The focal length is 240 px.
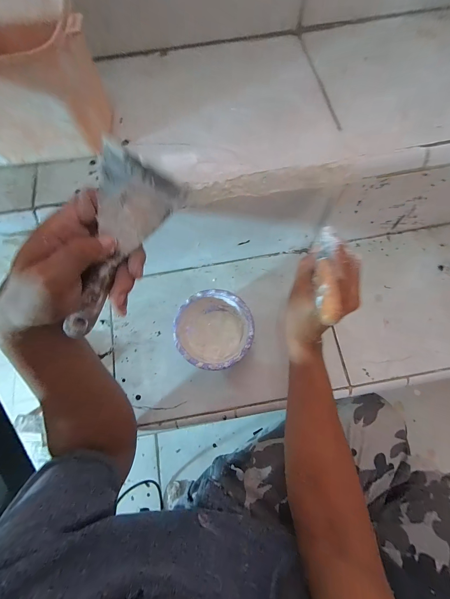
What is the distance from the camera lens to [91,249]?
196 mm

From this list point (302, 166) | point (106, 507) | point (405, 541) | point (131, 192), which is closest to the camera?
point (131, 192)

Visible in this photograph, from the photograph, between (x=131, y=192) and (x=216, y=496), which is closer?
(x=131, y=192)

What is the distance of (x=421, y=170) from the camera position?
1.073 ft

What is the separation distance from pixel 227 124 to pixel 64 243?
0.273 meters

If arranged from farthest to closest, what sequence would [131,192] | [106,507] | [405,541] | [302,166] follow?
[405,541]
[302,166]
[106,507]
[131,192]

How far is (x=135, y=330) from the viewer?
0.446 meters

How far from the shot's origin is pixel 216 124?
1.073 feet

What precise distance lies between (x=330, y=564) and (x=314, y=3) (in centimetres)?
73.1

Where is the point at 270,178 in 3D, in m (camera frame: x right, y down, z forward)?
(0.059, -0.156, 0.310)

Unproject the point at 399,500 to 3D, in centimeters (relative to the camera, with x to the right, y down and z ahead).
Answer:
(30.8, 35.5, 42.5)

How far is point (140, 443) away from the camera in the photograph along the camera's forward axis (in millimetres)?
565

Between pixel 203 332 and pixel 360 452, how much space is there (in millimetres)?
333

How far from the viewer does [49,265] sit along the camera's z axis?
0.583 ft

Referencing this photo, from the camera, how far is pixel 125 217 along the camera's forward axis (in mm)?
207

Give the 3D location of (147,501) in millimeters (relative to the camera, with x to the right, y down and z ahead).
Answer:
(-174, 450, 536)

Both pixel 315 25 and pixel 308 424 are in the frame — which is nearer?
pixel 308 424

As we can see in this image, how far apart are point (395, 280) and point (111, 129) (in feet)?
1.745

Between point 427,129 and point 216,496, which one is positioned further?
point 216,496

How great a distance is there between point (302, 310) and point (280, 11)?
453 mm

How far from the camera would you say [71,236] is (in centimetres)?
18.8

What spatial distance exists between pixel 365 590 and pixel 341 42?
70.3 cm

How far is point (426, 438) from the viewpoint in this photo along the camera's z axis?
54.8 cm
